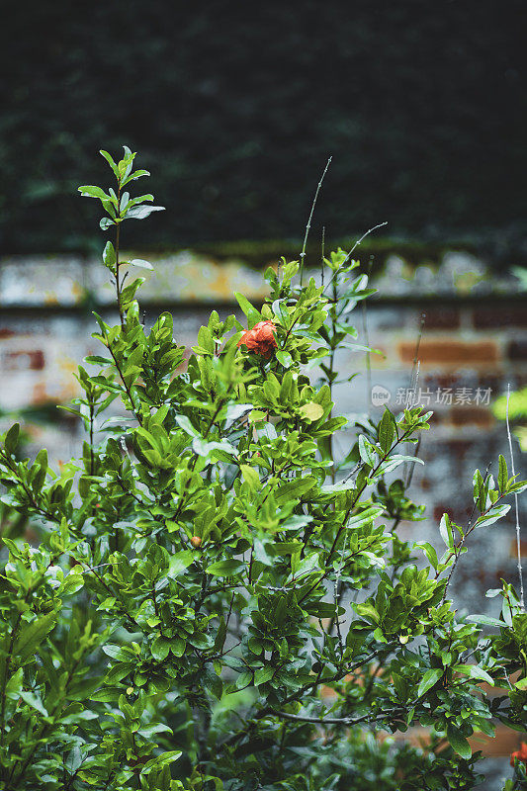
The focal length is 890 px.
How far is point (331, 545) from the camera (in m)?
1.23
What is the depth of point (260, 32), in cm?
196.8
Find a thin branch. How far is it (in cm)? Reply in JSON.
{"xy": [515, 495], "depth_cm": 142.9}
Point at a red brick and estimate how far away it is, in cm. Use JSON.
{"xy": [451, 352], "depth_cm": 187.7}
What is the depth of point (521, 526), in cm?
187.0
